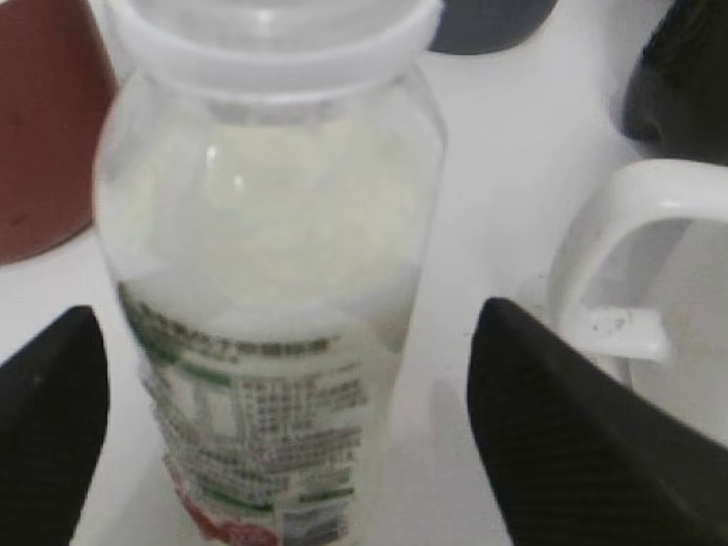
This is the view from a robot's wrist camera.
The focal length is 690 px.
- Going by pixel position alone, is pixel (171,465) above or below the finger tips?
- below
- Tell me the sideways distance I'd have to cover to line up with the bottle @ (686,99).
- 13.0 cm right
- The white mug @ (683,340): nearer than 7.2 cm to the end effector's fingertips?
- no
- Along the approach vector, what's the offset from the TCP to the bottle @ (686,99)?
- about 11.9 cm
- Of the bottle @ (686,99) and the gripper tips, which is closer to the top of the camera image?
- the bottle @ (686,99)
